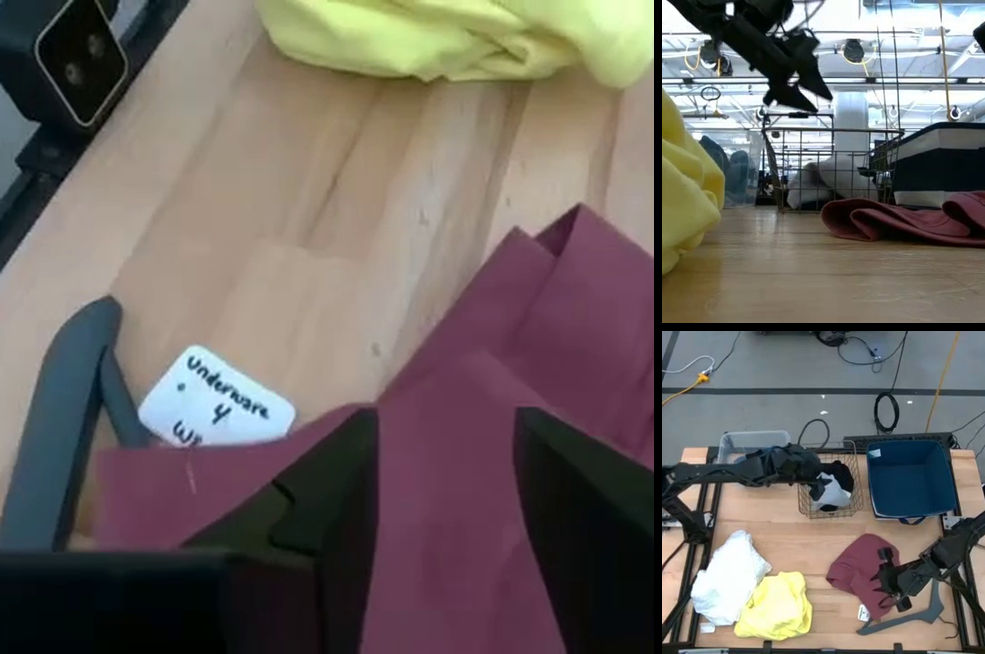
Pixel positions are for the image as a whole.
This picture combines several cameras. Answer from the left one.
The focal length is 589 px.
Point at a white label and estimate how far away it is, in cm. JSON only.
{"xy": [214, 400], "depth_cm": 21.9}
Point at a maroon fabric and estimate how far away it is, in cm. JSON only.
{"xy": [586, 381], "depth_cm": 21.9}
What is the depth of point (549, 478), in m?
0.09
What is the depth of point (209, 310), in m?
0.24
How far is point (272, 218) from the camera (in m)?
0.26
